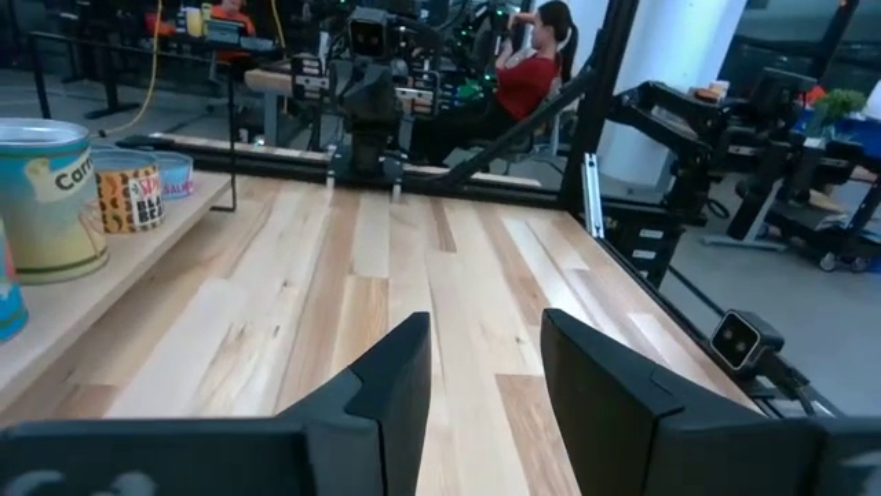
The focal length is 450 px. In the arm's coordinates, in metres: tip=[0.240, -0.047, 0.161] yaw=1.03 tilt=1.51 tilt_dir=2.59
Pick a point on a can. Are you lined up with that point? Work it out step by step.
Can: at (50, 211)
Where the gripper would land, going straight down: below the image
Error right in the image ~ -0.266 m
Error up in the image ~ 0.188 m
Image right, in the arm's axes = (cos(yaw), sin(yaw)) = (cos(1.03), sin(1.03)) = (0.515, 0.857)
Image up, in the arm's axes = (-sin(yaw), cos(yaw)) = (-0.857, 0.515)
Move = error right * image right + error up * image up = -0.266 * (0.515, 0.857) + 0.188 * (-0.857, 0.515) = (-0.298, -0.131) m
Target = tip + move = (0.240, -0.047) + (-0.298, -0.131) = (-0.058, -0.178) m
Distance to move = sqrt((-0.298)**2 + (-0.131)**2) = 0.326 m
Lined up (within 0.02 m)? 0.326 >= 0.02, so no
